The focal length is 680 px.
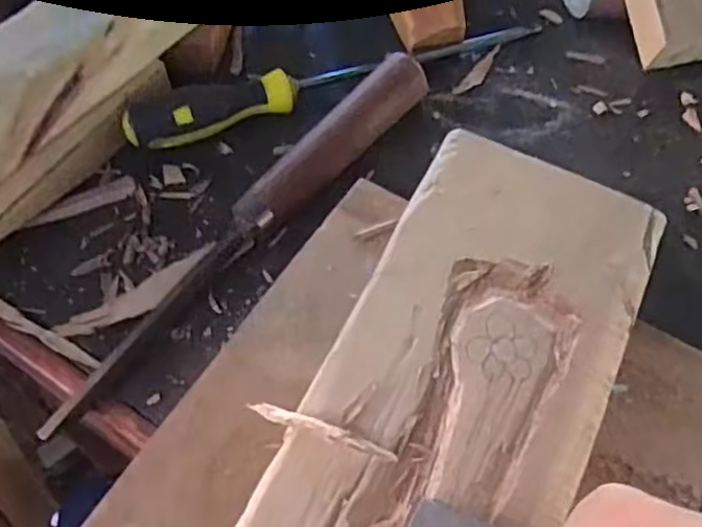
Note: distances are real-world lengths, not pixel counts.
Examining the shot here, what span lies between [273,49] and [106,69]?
0.395ft

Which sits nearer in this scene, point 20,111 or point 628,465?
point 628,465

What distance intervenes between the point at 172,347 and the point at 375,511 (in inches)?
5.64

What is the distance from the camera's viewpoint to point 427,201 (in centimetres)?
34.6

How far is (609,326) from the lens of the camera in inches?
12.27

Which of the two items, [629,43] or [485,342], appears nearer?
[485,342]

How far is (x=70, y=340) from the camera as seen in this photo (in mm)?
356

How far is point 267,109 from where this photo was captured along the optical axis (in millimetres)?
425

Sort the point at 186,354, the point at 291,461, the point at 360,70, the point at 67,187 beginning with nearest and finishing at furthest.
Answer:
the point at 291,461, the point at 186,354, the point at 67,187, the point at 360,70

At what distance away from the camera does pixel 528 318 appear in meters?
0.314

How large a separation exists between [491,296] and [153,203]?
0.207m

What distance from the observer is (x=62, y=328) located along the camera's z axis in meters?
0.358

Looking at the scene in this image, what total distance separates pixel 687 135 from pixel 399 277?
24.0 centimetres

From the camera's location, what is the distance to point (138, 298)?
368mm

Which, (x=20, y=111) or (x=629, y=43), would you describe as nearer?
(x=20, y=111)

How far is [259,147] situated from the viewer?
0.423m

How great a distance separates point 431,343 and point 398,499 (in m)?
0.069

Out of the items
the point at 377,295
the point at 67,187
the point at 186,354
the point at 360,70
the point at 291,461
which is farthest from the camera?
the point at 360,70

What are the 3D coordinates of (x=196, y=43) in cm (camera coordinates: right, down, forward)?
(-10.0, -14.3, 44.2)

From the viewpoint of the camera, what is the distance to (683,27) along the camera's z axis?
0.438 m

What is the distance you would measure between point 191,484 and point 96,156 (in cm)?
21.0

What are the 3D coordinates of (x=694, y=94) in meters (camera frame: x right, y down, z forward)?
(0.228, -0.112, 0.454)

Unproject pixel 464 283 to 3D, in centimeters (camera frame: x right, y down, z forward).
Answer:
(5.4, 1.0, 32.4)
